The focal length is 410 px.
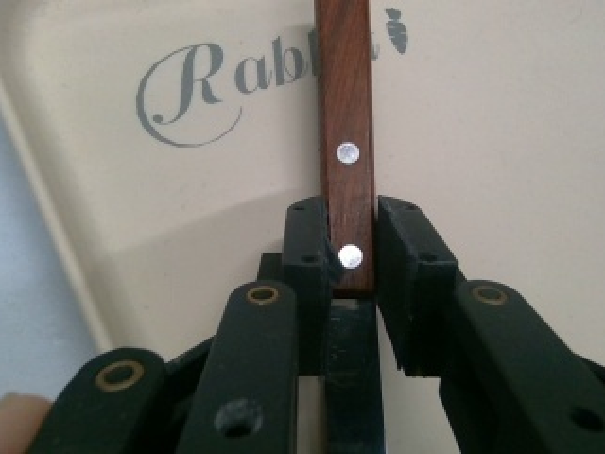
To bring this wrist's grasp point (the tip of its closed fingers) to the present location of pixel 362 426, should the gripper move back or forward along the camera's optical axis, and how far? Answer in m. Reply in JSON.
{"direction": "back", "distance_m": 0.027}

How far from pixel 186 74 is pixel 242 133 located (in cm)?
2.4

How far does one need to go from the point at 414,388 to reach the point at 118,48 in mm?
126

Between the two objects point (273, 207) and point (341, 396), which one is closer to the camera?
point (341, 396)

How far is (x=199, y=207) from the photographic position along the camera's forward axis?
0.111 metres

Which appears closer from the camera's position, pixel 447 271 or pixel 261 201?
pixel 447 271

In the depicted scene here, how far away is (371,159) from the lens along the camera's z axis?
95 mm

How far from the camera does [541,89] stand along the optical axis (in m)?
0.158

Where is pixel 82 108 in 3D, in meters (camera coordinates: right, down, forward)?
(-0.059, -0.031, 0.110)

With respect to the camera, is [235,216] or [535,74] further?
[535,74]

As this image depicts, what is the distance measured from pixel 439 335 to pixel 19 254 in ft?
0.315

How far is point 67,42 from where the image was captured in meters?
0.114

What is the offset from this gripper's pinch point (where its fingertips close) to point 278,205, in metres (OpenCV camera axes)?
(-0.018, -0.008, 0.005)

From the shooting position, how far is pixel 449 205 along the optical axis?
13.2 cm

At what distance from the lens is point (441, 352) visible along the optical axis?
77 mm

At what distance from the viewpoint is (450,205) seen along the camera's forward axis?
0.132m

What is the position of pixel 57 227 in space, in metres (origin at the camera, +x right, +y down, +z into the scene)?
(-0.054, 0.000, 0.091)

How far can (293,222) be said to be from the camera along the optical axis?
89mm

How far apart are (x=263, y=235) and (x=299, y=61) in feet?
0.196

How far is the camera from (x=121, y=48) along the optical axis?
0.118m

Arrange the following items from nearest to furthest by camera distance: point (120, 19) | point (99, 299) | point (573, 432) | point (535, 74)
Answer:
1. point (573, 432)
2. point (99, 299)
3. point (120, 19)
4. point (535, 74)

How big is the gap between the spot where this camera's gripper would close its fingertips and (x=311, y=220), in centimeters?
2.5

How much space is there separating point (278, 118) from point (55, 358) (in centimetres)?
8.5

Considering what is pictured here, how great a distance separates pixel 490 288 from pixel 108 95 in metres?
0.106

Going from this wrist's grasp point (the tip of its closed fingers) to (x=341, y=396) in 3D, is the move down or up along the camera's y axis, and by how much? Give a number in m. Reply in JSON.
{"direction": "down", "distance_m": 0.034}

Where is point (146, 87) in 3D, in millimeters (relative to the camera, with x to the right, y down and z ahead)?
(-44, -39, 116)

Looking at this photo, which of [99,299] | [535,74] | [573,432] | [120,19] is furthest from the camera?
[535,74]
